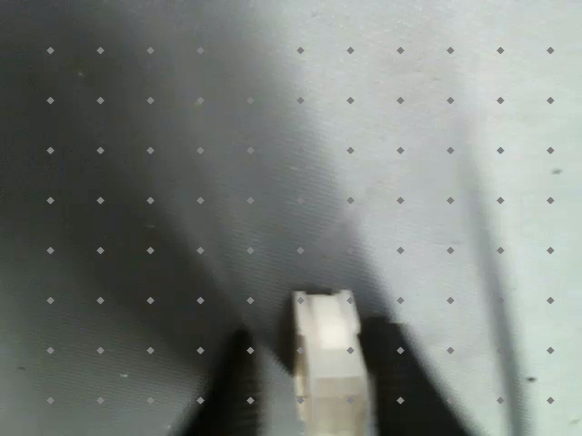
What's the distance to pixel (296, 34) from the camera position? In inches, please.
3.8
